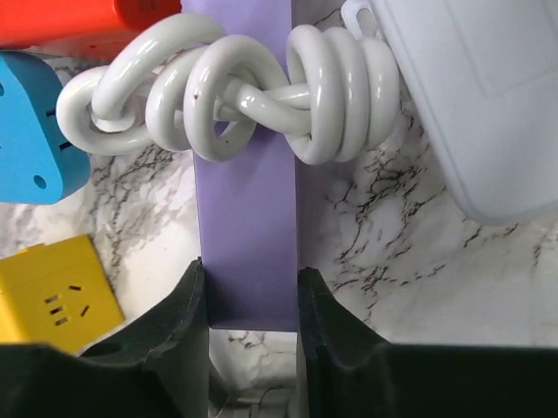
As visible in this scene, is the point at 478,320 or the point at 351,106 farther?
the point at 478,320

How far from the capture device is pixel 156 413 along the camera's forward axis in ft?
0.193

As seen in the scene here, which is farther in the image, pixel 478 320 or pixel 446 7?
pixel 478 320

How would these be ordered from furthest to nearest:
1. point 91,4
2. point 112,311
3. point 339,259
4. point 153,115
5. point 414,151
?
point 112,311 > point 339,259 > point 414,151 > point 91,4 > point 153,115

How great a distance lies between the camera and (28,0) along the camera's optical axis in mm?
125

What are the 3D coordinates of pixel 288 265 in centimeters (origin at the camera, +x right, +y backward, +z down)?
(0.3, -12.4, 1.8)

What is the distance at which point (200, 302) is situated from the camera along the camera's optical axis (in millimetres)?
105

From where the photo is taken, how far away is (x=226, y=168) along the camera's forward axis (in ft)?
0.396

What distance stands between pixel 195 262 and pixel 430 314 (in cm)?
9.3

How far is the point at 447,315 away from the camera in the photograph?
0.152 meters

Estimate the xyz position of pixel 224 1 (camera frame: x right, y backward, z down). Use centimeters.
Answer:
(-1.5, -10.9, -5.6)

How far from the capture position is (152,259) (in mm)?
217

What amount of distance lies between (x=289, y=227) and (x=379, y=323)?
7.2 centimetres

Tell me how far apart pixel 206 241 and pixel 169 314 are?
36 millimetres

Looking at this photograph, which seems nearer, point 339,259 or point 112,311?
point 339,259

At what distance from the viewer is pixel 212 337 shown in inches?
4.10

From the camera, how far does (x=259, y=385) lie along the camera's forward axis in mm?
202

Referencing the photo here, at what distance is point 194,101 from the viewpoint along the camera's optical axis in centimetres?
8.9

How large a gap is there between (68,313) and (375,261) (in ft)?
0.535

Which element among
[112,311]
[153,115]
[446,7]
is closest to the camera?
[446,7]

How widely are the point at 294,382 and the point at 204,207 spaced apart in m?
0.114

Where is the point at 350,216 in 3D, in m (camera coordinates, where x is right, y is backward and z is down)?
(0.029, -0.161, 0.003)
